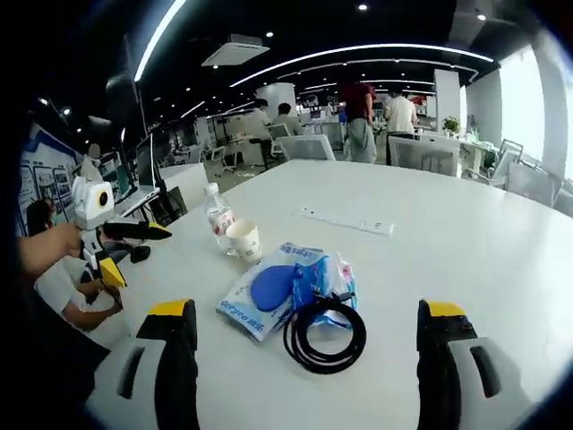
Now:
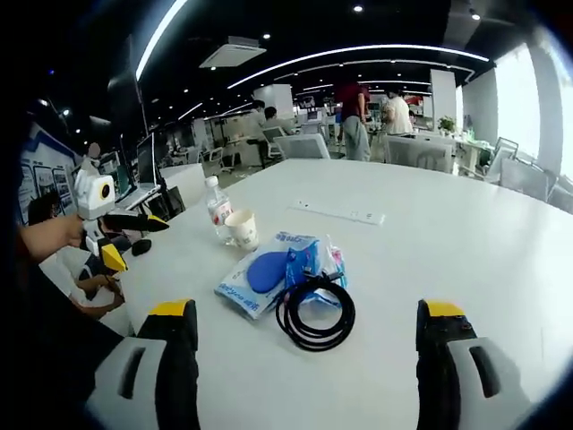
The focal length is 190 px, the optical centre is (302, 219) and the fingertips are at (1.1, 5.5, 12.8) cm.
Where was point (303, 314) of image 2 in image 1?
[312, 336]
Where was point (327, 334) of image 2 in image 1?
[336, 359]
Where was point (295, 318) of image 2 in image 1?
[303, 342]
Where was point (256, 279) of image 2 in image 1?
[260, 295]
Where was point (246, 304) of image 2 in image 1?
[250, 324]
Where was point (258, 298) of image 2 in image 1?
[263, 318]
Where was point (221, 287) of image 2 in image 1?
[223, 305]
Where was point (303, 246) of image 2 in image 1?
[311, 262]
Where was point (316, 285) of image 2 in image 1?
[326, 307]
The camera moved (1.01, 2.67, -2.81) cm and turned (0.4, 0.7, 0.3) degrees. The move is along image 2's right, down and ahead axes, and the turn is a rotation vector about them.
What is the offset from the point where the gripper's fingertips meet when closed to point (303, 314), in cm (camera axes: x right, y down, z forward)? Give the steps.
Same point in image 1: (312, 336)
Lens distortion: too large to triangulate
Depth ≈ 28.3 cm
Right of the camera ≈ 0.2 cm
Down from the camera ≈ 15.7 cm
From the fingertips = (right, down, depth) − fingertips = (0.2, 15.7, 28.3) − (1.1, 5.5, 12.8) = (-0.9, 10.2, 15.5) cm
Between the fingers? no
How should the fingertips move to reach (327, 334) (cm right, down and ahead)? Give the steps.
Same point in image 1: (336, 359)
Lens distortion: too large to triangulate
Depth ≈ 23.4 cm
Right of the camera ≈ 3.5 cm
Down from the camera ≈ 16.5 cm
From the fingertips = (right, down, depth) − fingertips = (3.5, 16.5, 23.4) − (1.1, 5.5, 12.8) = (2.4, 11.0, 10.6) cm
Between the fingers? no
